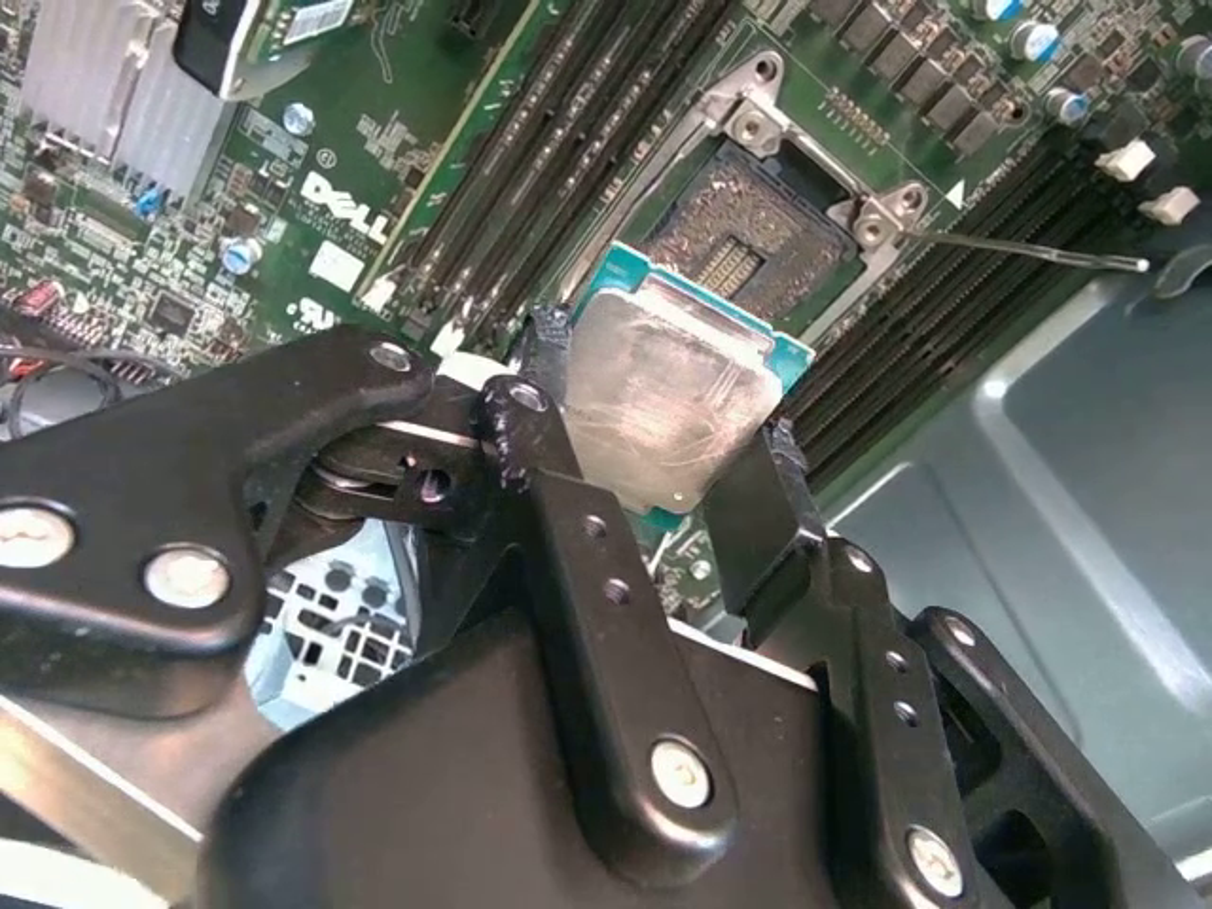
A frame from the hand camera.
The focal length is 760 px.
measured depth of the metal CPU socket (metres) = 0.212
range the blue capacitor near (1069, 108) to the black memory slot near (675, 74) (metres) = 0.101
